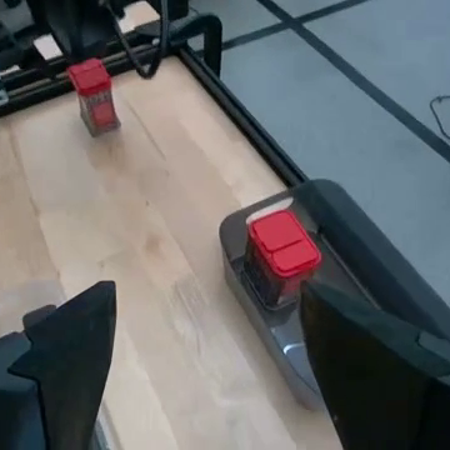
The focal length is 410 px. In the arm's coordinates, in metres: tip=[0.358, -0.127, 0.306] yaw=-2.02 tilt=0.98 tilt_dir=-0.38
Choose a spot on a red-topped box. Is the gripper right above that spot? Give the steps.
Red-topped box: pixel (284, 256)
Going straight down, the gripper lands at: (219, 446)
Offset right in the picture: about 0.068 m
Offset up in the picture: about 0.142 m
Picture right, in the arm's axes = (cos(yaw), sin(yaw)) = (cos(-2.02), sin(-2.02)) = (-0.434, -0.901)
Picture up, in the arm's axes = (-sin(yaw), cos(yaw)) = (0.901, -0.434)
Move = offset right * picture right + offset up * picture up = 0.068 * (-0.434, -0.901) + 0.142 * (0.901, -0.434) = (0.098, -0.123) m
New position = tip + move = (0.358, -0.127) + (0.098, -0.123) = (0.456, -0.250) m
Length of the move = sqrt(0.098^2 + (-0.123)^2) = 0.157 m
Lined up (within 0.02 m)? 0.157 >= 0.02, so no
